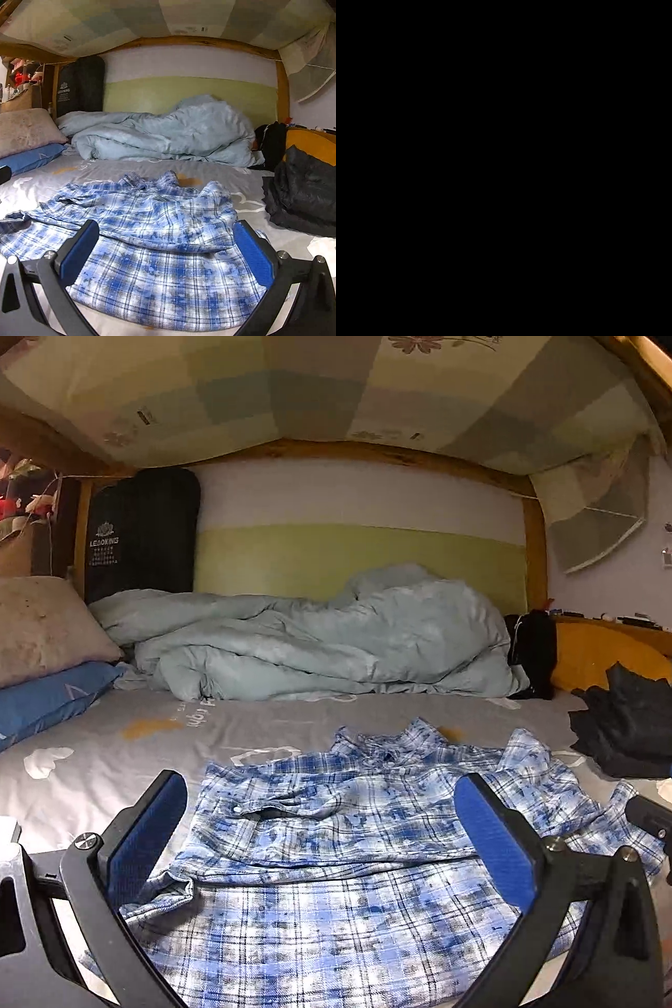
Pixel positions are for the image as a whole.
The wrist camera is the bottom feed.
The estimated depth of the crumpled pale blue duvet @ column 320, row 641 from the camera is 89 centimeters.
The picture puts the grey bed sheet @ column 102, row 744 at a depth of 48 centimeters.
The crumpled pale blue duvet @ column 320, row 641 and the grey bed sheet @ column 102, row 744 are 62 centimeters apart.
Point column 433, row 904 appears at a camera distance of 20 centimeters.
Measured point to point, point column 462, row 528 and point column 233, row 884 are 142 centimeters apart.
